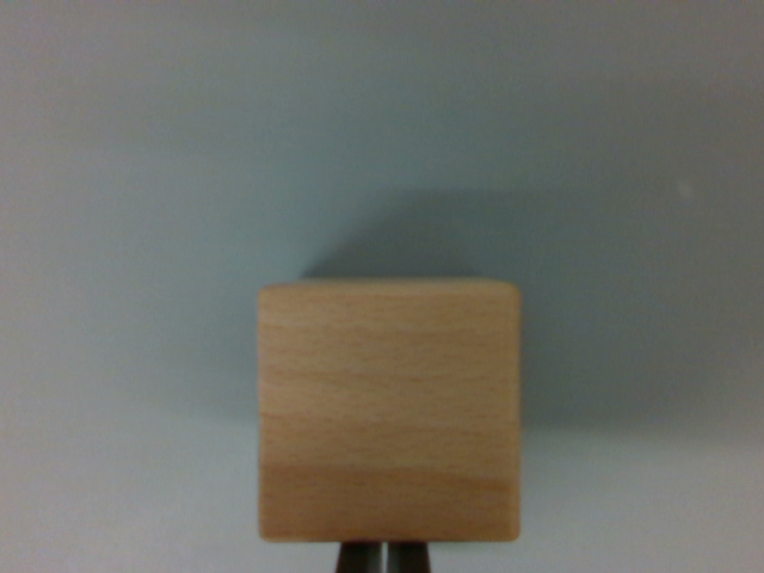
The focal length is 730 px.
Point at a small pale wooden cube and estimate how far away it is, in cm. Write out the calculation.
Pixel: (390, 376)
Opposite edges: (389, 279), (389, 540)
Size in the image = 540 - 279 = 261 px
Physical size: about 4.2 cm
Distance = focal length * physical size / size in the image = 730 * 4.2 / 261 = 11.7 cm
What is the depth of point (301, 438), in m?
0.117
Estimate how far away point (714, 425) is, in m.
0.164
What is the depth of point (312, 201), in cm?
16.1
